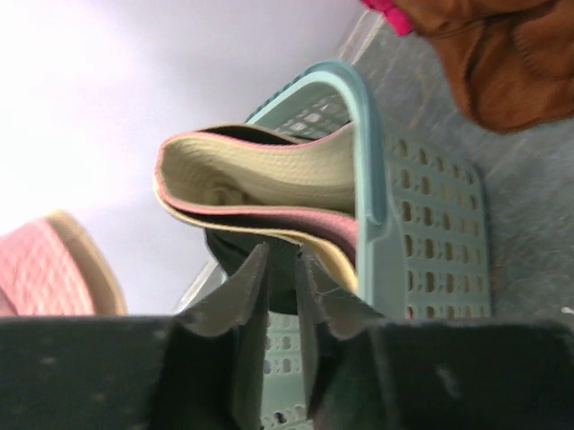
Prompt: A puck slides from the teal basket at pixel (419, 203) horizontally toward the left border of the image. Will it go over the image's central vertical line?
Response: Yes

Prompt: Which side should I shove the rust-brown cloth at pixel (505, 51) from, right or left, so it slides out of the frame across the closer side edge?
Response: Left

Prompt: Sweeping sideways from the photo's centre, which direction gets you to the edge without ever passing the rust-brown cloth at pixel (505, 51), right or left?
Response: Left

